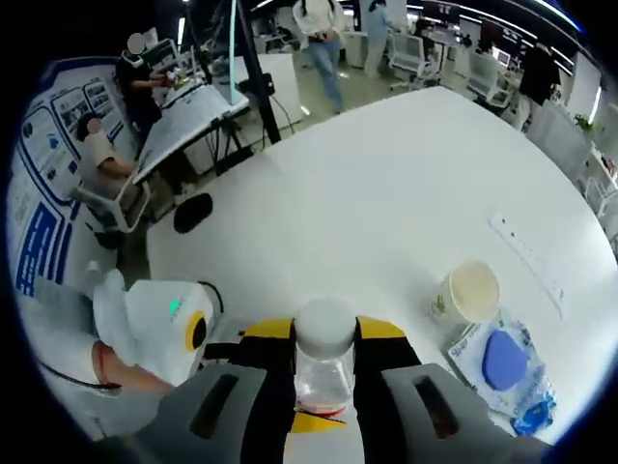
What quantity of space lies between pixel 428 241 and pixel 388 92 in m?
2.820

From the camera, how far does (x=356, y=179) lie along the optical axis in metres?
0.361

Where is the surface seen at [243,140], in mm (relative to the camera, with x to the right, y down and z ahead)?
(-763, -841, 1822)

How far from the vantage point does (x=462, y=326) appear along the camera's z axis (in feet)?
0.660

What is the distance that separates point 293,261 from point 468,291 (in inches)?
9.44

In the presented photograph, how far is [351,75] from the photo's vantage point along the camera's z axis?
2.781m

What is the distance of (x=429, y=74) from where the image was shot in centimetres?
191.6

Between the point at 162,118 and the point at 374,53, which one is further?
the point at 374,53

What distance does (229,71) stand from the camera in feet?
0.798

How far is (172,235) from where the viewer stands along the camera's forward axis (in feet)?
1.131

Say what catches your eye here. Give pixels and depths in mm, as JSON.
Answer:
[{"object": "paper cup", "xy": [465, 293], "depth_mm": 193}]

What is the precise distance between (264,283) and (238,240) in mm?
91

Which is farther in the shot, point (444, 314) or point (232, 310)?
point (232, 310)

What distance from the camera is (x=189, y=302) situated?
3.67 inches

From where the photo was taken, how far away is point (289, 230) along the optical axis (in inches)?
12.49

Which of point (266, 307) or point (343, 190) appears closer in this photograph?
point (266, 307)

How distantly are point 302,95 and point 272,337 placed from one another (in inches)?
118.34

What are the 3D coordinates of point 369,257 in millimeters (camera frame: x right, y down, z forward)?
(68, 45, 277)
